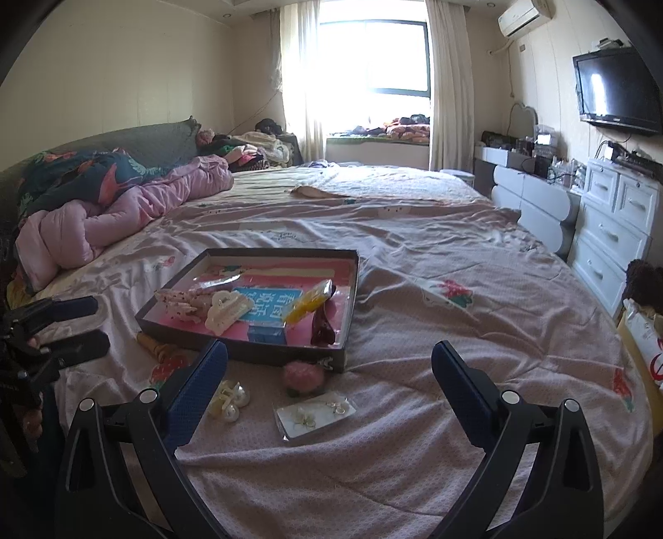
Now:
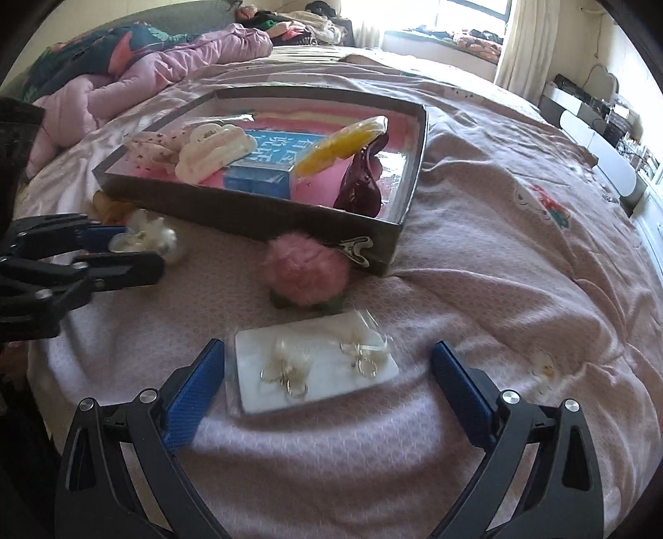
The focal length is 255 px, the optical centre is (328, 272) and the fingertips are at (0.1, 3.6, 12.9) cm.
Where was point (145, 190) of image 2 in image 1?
[187, 337]
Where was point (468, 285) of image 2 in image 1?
[388, 366]
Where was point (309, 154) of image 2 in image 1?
[290, 311]
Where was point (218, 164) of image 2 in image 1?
[233, 319]
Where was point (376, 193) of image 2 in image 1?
[331, 331]
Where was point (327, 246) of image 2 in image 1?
[311, 364]
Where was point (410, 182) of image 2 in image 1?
[348, 321]
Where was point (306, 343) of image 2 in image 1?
[311, 407]
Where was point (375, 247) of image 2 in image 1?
[334, 360]
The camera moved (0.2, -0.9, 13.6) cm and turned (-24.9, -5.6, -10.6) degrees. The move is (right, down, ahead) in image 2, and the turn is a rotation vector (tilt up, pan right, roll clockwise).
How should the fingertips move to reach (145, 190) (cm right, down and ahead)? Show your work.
Same point in image 1: (187, 337)
Lens distortion: too large to triangulate
Depth ~ 14.7 cm
Right of the camera ~ -13.7 cm
Down from the camera ~ -6.2 cm
From the fingertips = (right, down, depth) - fingertips = (-13.7, -6.2, 14.7) - (0.1, 3.6, 12.9) = (-13.8, -9.8, 1.8) cm
Is that point where the fingertips would close? no
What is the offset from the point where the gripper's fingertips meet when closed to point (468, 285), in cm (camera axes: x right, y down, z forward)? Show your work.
Same point in image 1: (388, 366)
Lens distortion: too large to triangulate
Depth ~ 12.1 cm
Right of the camera ~ 7.4 cm
Down from the camera ~ 0.7 cm
From the fingertips = (right, down, depth) - fingertips = (7.4, 0.7, 12.1) - (0.1, 3.6, 12.9) = (7.3, -2.9, -0.8) cm
Is that point where the fingertips would close? no
